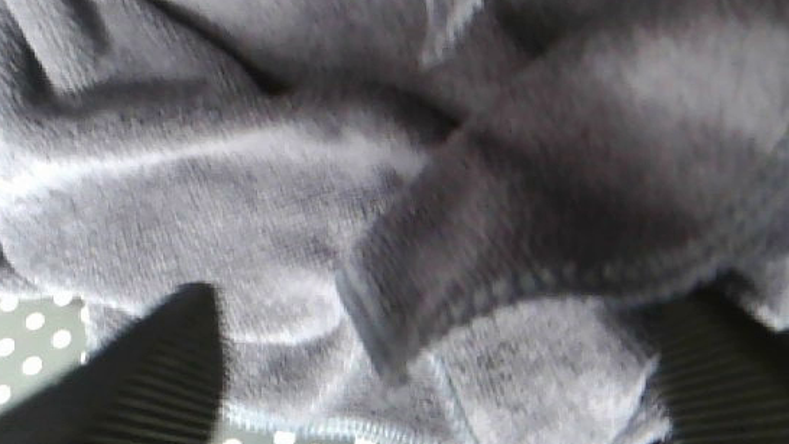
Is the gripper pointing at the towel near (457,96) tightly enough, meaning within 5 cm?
yes
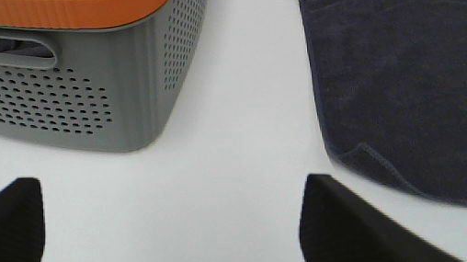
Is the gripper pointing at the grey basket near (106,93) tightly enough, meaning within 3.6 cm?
no
